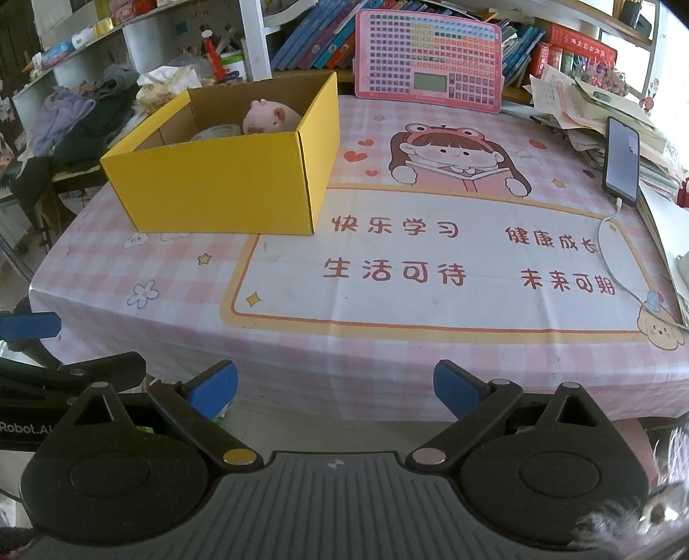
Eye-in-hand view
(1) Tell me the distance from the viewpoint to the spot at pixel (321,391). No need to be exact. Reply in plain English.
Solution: As far as I can tell, the spot at pixel (321,391) is 11 in from the camera.
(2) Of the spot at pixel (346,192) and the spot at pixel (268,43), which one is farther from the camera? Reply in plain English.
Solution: Comparing the spot at pixel (268,43) with the spot at pixel (346,192), the object at greater depth is the spot at pixel (268,43).
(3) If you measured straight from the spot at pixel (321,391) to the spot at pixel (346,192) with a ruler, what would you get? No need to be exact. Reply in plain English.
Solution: The spot at pixel (346,192) lies at a distance from the spot at pixel (321,391) of about 9 in.
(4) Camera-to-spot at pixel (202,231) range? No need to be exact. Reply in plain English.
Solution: The spot at pixel (202,231) lies at roughly 14 in from the camera.
